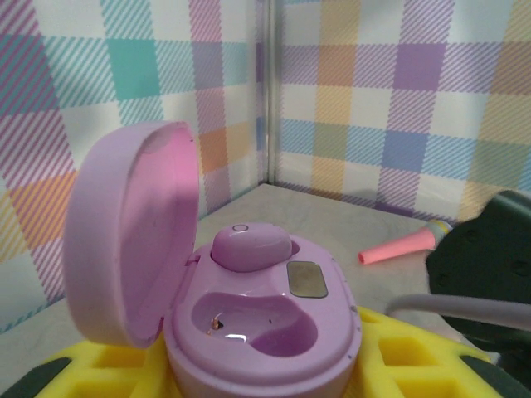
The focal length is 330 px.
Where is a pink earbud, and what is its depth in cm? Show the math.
Position in the image: (250, 246)
Opposite edges: (211, 247), (291, 247)
Span in the image = 291 − 211 = 80 px
True span ≈ 2.1 cm
Distance = focal length × true span ÷ span in the image = 330 × 2.1 ÷ 80 = 8.7 cm
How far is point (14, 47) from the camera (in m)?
0.379
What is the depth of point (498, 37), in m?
0.577
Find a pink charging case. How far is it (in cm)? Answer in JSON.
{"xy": [253, 308], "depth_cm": 7.0}
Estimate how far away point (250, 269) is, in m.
0.079
